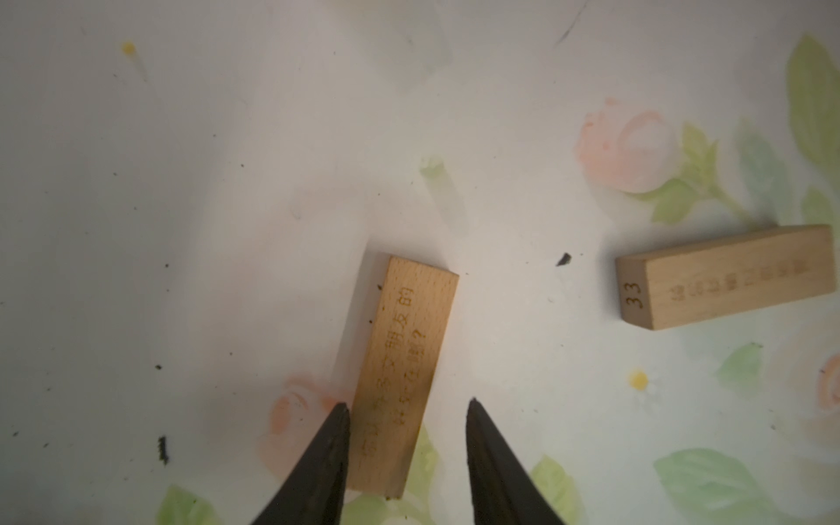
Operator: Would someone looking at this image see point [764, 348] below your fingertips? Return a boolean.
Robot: False
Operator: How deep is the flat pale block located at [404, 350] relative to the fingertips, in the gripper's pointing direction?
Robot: 0.5 inches
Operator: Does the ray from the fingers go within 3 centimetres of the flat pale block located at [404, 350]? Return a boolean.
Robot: True
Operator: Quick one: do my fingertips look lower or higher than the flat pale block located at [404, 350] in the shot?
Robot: Lower
